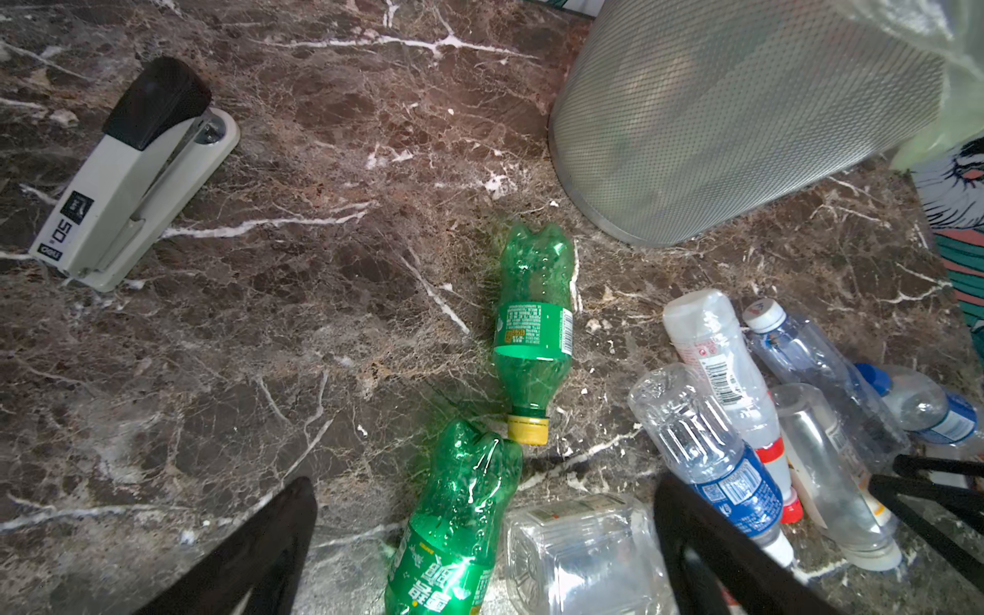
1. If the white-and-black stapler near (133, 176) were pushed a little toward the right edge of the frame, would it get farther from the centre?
no
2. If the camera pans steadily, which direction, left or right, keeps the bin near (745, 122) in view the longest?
right
